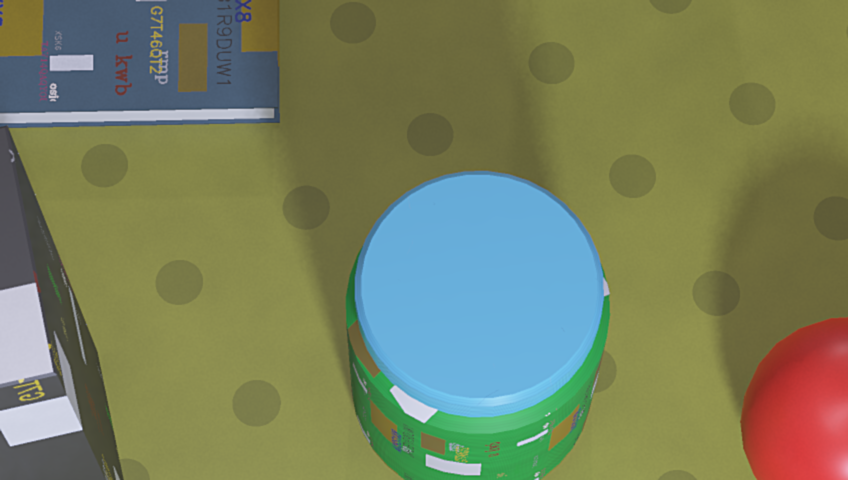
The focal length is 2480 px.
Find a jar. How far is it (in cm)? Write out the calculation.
Pixel: (475, 330)
Opposite edges: (346, 325), (608, 325)
Apparent span = 608 − 346 = 262 px
True span ≈ 8.0 cm
Depth = focal length × true span / apparent span = 2480 × 8.0 / 262 = 75.7 cm
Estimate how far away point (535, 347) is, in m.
0.737
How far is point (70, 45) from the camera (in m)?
0.872
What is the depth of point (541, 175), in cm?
87.2
